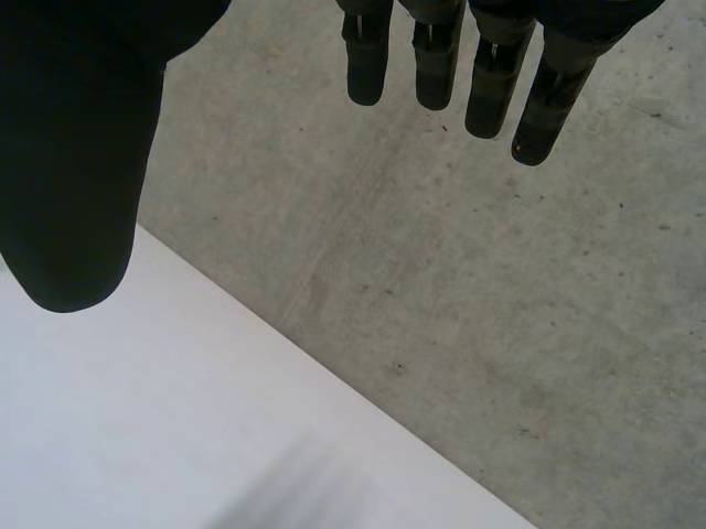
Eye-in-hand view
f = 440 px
### How far away does the surface at (407, 229) sit from the point where this was shot? Use centimetres.
67.6

### From the camera's point of view, is the surface at (638, 250) or the surface at (191, 313) farther away?
surface at (191, 313)

### For my depth test, please say which of the surface at (255, 466) and the surface at (143, 289) is the farther object.
surface at (143, 289)

### Guess how far the surface at (613, 254) is from the lens. Use centimetres.
58.0

### Guess how far the surface at (160, 485) is from the lens. Use centimetres.
37.2

### Estimate, in the real 3D scene, the distance from the surface at (407, 229) to the surface at (191, 313). Use centimetres.
35.6

